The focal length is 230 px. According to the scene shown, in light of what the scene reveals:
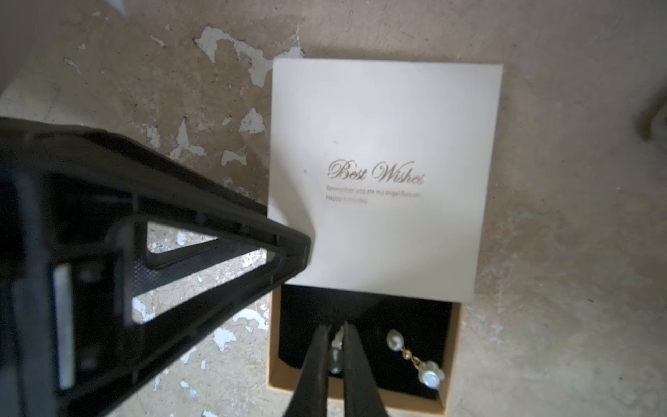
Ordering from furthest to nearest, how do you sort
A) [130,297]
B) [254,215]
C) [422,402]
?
[422,402] > [254,215] > [130,297]

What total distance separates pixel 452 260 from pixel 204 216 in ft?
0.31

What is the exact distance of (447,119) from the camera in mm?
94

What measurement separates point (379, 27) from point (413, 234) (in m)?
0.10

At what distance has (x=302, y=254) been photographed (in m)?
0.10

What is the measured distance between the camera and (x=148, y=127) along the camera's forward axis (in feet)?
0.47

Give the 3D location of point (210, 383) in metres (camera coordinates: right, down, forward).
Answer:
(-0.082, 0.110, 0.157)

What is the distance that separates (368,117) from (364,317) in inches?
3.41

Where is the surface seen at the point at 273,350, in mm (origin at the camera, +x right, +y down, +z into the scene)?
(-30, 70, 122)

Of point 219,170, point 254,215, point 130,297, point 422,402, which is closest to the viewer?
point 130,297

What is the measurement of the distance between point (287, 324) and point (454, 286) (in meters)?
0.08

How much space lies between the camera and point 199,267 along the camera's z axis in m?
0.12

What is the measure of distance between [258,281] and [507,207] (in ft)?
0.44

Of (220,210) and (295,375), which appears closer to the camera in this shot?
(220,210)

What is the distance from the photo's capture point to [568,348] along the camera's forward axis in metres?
0.13

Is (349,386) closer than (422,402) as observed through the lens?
Yes

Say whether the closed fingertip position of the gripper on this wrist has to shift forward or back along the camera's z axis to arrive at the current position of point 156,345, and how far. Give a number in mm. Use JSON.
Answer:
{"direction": "back", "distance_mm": 27}

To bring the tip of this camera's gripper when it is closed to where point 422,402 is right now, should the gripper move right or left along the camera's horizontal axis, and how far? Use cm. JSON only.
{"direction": "right", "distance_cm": 4.3}

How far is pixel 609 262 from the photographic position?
127 millimetres

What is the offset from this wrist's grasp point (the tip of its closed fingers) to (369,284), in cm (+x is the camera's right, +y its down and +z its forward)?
(1.6, -1.9, 0.8)

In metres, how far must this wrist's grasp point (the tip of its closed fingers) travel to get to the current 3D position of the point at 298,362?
0.04

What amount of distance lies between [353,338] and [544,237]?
0.12 metres

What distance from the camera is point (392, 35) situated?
126 mm

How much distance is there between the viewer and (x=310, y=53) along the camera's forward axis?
5.15 inches

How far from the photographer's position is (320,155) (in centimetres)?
10.0

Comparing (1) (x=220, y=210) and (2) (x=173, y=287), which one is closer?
(1) (x=220, y=210)

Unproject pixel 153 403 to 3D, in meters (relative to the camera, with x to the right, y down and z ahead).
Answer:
(-0.124, 0.127, 0.163)
